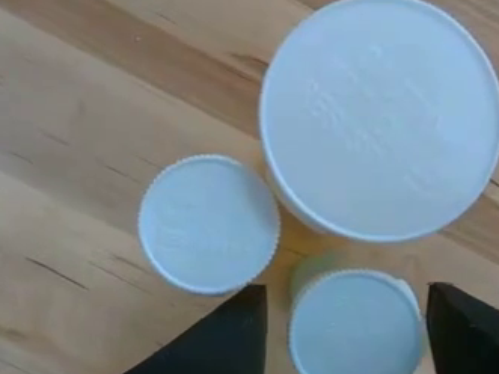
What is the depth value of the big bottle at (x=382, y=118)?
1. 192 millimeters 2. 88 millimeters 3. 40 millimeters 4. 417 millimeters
2.
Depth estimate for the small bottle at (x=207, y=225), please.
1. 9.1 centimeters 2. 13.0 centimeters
1.
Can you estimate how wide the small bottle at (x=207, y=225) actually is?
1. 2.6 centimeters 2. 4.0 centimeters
1.
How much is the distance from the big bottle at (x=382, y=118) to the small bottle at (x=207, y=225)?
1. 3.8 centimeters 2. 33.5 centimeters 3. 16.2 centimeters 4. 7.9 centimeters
1.
